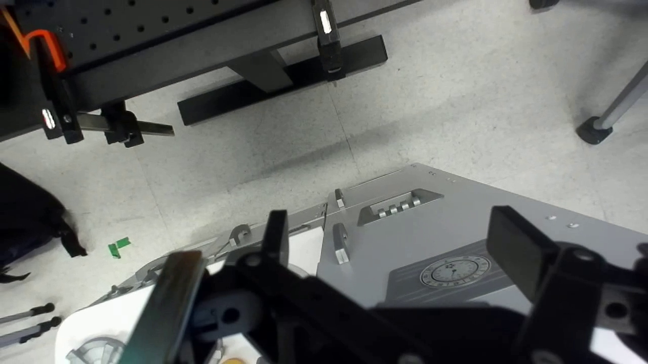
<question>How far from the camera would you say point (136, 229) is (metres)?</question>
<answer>1.131</answer>
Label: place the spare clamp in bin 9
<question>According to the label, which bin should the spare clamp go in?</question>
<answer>bin 9</answer>
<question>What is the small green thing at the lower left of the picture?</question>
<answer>pieces of green tape</answer>
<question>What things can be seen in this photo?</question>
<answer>black gripper parts, a grey panel, a black metal frame, green tape, floor</answer>
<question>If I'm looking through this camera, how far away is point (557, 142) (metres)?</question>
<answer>1.061</answer>
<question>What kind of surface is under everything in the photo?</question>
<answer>It is a pale, speckled tiled floor.</answer>
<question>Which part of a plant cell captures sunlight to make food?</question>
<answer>the chloroplast</answer>
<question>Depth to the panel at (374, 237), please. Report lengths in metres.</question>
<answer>0.486</answer>
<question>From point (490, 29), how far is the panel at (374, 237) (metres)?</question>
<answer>0.848</answer>
